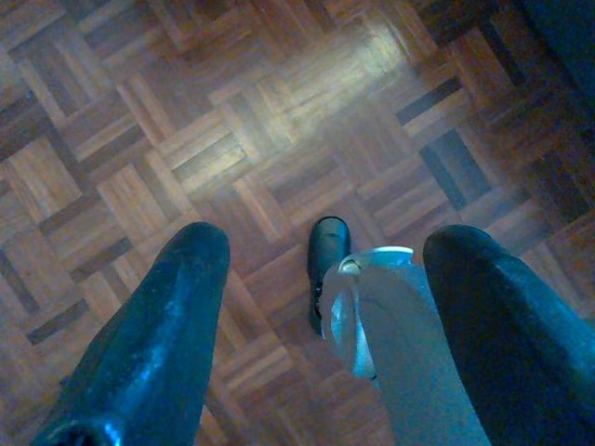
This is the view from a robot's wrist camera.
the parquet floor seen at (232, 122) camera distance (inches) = 25.5
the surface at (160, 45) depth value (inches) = 25.3
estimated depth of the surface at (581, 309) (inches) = 26.2
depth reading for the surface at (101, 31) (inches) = 25.4
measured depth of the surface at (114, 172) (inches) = 25.8
